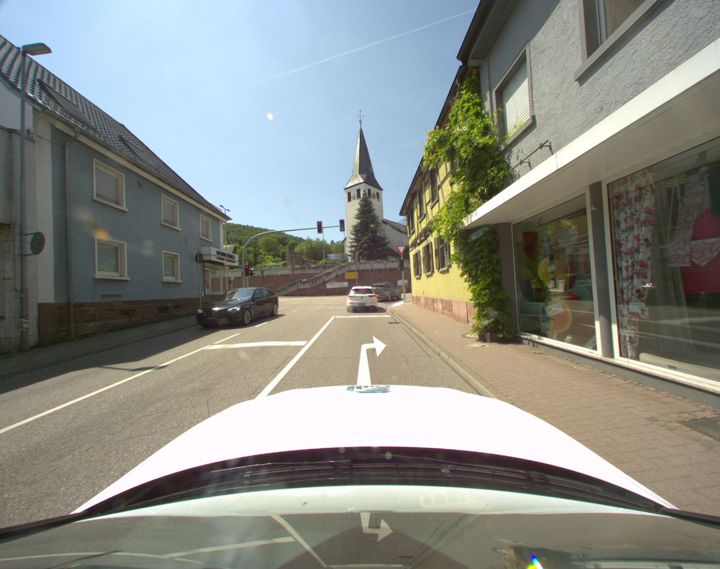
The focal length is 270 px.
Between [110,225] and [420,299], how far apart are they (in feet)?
46.8

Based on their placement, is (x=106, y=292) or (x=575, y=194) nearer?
(x=575, y=194)

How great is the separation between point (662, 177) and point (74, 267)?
14.3m

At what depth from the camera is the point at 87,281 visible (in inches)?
356

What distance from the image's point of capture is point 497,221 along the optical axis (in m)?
5.96

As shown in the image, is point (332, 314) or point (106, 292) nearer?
point (106, 292)

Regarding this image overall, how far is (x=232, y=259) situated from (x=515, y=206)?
18787 mm

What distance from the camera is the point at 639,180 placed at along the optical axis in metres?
3.35

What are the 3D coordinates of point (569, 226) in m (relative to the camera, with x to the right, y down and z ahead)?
(3.69, -1.00, 4.85)

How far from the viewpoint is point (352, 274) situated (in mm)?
43297

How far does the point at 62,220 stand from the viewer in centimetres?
832

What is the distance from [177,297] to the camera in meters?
13.7

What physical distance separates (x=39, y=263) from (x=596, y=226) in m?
13.0

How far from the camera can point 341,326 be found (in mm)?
9850

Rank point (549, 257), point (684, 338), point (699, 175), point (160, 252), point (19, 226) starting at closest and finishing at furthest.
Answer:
point (699, 175) → point (684, 338) → point (549, 257) → point (19, 226) → point (160, 252)

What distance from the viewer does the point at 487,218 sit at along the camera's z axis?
559cm

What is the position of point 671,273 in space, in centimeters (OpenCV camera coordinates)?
(411, -12, 361)

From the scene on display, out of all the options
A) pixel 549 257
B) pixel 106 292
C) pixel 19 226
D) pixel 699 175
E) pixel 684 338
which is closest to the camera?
pixel 699 175

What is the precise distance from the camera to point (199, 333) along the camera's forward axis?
9562mm

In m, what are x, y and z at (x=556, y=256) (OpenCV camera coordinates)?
(3.86, -0.52, 5.43)

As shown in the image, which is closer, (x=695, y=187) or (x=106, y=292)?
(x=695, y=187)

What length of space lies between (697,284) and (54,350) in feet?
42.7

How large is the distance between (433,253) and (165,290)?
12.8 m
